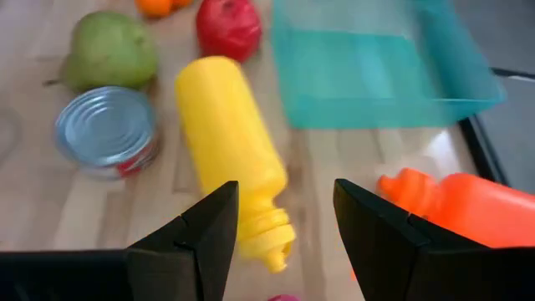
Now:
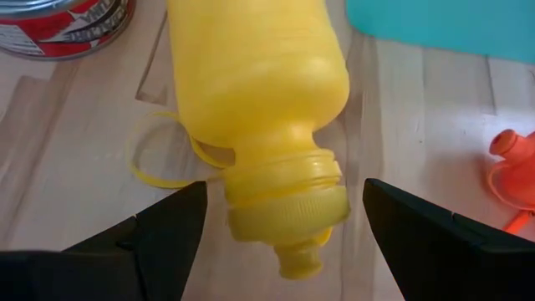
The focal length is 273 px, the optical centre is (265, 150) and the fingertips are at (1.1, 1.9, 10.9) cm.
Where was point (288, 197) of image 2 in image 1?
[265, 233]
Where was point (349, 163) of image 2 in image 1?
[300, 209]
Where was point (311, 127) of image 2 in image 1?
[271, 199]
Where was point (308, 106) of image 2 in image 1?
[266, 191]
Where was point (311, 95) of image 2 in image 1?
[267, 186]
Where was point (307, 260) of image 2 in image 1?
[278, 263]
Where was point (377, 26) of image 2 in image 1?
[306, 124]
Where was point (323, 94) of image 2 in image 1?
[272, 184]
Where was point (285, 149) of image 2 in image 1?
[259, 211]
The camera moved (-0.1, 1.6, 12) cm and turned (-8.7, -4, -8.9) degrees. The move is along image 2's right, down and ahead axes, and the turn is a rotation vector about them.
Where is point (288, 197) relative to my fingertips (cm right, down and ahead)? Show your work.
Same point in image 1: (265, 233)
Lens distortion: small, but the point shifts too little to triangulate reliably
Depth by eye: about 9.1 cm
Right of the camera = (x - centre x) * depth / focal length = (288 - 265) * 9.1 / 273 = 0.8 cm
Down from the camera = (y - centre y) * depth / focal length = (197 - 150) * 9.1 / 273 = 1.6 cm
Offset = (right, down, depth) - fingertips = (0.8, 1.6, 9.1) - (1.1, 1.9, 10.9) = (-0.3, -0.3, -1.8) cm
Between the fingers? yes
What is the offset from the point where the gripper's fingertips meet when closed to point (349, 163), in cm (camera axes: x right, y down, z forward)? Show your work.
Same point in image 1: (300, 209)
Lens distortion: small
Corrected for the turn = (300, 209) rotated by (8.7, 4, 8.9) degrees = (312, 173)
Parallax in x = 312 - 349 = -37 px
Pixels from centre = 312 - 265 = 47 px
Depth = (focal length * move right - pixels from centre * move ahead) / parallax = (273 * (-0.1) - 47 * 12) / (-37) = (-27.3 - 564) / (-37) = -591.3 / (-37) = 16.0 cm
Right of the camera = (x - centre x) * depth / focal length = (349 - 265) * 16.0 / 273 = 4.9 cm
Down from the camera = (y - centre y) * depth / focal length = (163 - 150) * 16.0 / 273 = 0.8 cm
Offset = (right, down, depth) - fingertips = (4.9, 0.8, 16.0) - (1.1, 1.9, 10.9) = (3.8, -1.1, 5.1) cm
Between the fingers? no
